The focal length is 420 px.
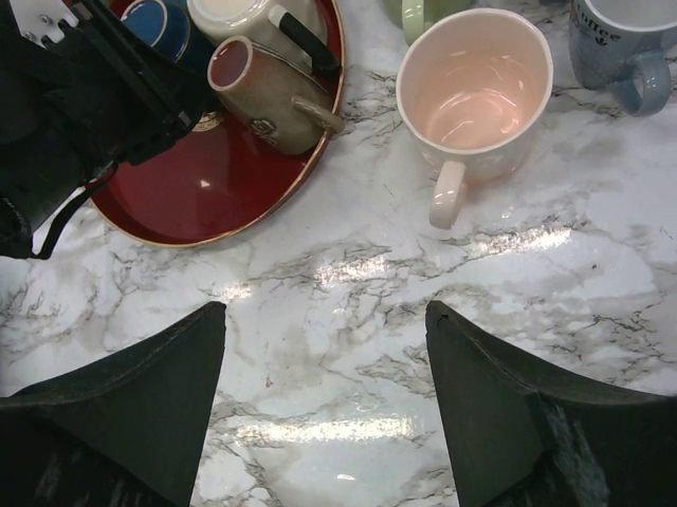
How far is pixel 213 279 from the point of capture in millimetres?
383

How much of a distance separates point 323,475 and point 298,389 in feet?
0.231

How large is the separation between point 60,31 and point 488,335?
29.7 cm

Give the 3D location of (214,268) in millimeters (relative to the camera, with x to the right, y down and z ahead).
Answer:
(-118, 12, 384)

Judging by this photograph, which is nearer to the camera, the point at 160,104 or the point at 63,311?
the point at 160,104

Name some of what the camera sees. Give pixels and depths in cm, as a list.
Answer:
- pink mug (476, 79): 30.0 cm
- brown mug (254, 90): 28.5 cm

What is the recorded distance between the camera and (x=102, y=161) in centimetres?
25.3

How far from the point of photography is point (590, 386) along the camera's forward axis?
0.243 feet

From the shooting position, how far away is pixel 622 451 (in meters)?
0.050

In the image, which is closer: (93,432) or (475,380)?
(93,432)

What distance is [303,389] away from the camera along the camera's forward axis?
1.132 ft

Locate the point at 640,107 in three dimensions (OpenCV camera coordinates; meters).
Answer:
(0.171, -0.085, 0.235)

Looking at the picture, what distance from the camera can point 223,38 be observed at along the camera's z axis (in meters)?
0.305

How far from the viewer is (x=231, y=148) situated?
0.386 metres

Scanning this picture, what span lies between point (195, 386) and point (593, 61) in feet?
0.947

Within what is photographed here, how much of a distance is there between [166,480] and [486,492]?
0.073 m

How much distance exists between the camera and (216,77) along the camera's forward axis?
288mm

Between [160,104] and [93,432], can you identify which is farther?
[160,104]
